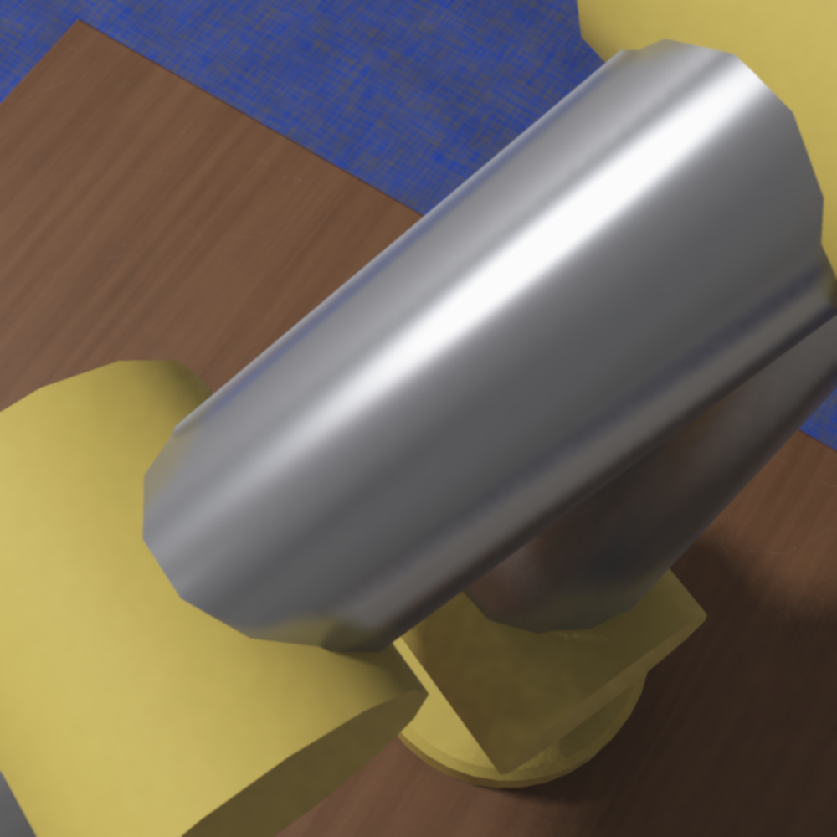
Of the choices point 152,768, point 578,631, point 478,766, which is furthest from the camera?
point 478,766

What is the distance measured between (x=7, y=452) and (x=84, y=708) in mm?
60

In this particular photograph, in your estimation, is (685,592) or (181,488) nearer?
(181,488)

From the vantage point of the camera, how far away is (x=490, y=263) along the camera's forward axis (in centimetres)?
26.4

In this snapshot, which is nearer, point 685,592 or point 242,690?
point 242,690

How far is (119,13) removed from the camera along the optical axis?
147.9 centimetres

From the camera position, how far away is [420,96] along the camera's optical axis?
4.713 ft

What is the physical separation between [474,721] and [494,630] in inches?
1.53

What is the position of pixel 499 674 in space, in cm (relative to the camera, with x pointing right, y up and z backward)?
(2.7, -8.6, -44.8)

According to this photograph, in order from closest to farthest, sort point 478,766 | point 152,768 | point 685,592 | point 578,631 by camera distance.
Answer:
point 152,768, point 578,631, point 685,592, point 478,766

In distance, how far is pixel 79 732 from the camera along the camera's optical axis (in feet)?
0.92

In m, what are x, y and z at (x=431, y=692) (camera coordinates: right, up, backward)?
(0.005, -0.115, -0.557)

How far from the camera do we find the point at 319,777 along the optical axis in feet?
1.05

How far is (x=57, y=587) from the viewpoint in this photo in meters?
0.29

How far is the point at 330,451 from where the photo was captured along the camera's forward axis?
0.27 metres

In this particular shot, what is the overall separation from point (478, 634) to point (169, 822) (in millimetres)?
193

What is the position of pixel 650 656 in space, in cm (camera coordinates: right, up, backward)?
(8.1, -8.3, -46.3)

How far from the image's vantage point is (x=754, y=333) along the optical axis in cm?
26.2

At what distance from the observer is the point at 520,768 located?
0.55 meters

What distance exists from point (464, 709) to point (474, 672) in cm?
2.0

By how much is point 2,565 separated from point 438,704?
11.61 inches

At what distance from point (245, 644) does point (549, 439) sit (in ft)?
0.26
